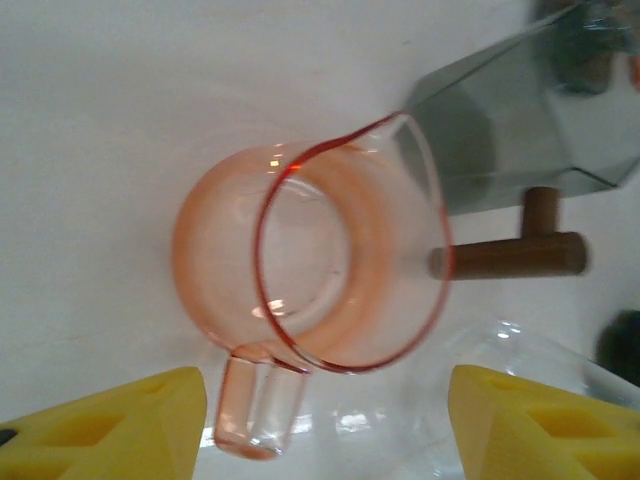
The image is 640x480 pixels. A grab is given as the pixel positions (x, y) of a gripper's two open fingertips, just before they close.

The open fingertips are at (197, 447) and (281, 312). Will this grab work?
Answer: Yes

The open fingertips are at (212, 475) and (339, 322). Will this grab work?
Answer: Yes

